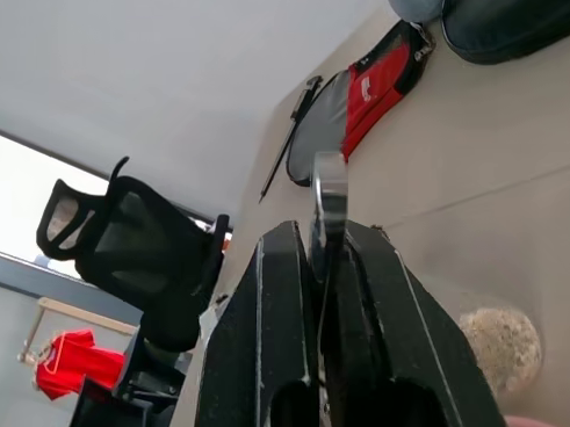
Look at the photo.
[request] Are the camera and the spot at 558,45 separated by more than 80 cm?
[reply] no
[request] Camera-to-spot at 509,15 range? Report lengths in cm. Just the number.
[reply] 33.9
[request] Under 30 cm from the camera, the spot at 425,17?
[reply] no
[request] Of the spot at 269,239 and the spot at 396,38, is the latter farther from the camera?
[reply] yes
[request] how far away is the spot at 389,140 from the camera in this shot
Report lengths in cm. Just the number.
[reply] 47.6
